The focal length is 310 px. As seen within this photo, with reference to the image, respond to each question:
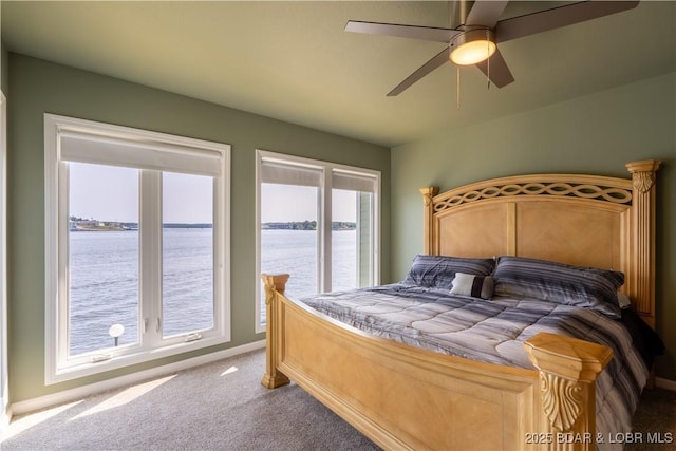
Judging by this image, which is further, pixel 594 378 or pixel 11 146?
pixel 11 146

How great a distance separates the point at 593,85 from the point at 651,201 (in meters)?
1.06

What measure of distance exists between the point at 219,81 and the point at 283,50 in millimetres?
775

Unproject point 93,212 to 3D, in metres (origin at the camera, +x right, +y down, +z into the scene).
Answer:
(-1.97, -0.10, 2.50)

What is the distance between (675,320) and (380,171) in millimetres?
3271

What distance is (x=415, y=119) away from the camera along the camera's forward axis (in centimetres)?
346

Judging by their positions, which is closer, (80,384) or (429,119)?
(80,384)

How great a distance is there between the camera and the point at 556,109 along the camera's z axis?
302cm

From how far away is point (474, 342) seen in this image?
1.54 meters

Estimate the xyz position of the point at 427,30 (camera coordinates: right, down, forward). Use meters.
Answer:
(0.44, -0.96, 1.52)

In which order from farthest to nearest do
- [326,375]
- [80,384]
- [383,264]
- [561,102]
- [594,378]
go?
[383,264]
[561,102]
[80,384]
[326,375]
[594,378]

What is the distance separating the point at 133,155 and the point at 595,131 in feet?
13.3

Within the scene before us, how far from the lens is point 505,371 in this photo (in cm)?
108

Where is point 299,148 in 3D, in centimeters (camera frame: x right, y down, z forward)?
(-46, -91, 367)

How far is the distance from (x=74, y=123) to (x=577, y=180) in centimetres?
421

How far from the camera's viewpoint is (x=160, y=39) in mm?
2006

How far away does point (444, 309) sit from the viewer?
7.16ft

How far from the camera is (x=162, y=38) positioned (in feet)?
6.55

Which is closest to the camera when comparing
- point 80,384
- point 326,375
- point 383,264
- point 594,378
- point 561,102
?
point 594,378

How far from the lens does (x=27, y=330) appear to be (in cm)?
217

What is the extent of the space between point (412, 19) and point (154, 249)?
105 inches

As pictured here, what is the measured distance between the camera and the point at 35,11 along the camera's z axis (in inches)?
68.9

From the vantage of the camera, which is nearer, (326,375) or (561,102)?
(326,375)
